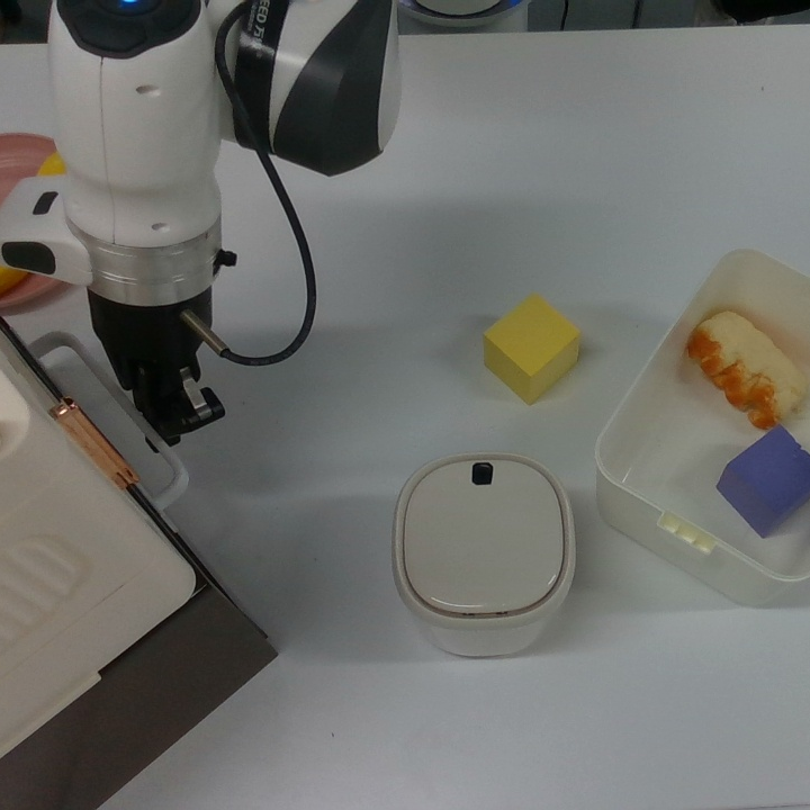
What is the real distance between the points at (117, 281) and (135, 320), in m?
0.037
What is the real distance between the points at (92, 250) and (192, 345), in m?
0.102
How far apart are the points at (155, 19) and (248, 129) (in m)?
0.109
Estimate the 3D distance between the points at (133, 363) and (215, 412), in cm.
7.0
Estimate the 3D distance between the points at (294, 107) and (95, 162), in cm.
11.7
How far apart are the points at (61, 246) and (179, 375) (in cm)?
12.1
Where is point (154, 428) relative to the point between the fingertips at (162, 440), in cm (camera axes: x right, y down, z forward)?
0.5, -1.0, -3.0
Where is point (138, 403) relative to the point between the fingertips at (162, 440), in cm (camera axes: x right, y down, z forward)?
-0.3, -2.8, -3.7
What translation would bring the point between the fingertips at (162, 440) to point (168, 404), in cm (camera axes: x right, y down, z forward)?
2.3, -2.7, -5.2
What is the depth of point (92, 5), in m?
0.491
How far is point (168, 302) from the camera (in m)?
0.604
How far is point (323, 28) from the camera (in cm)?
57.9
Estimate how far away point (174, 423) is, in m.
0.691
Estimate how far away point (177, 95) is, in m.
0.508
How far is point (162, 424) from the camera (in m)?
0.709
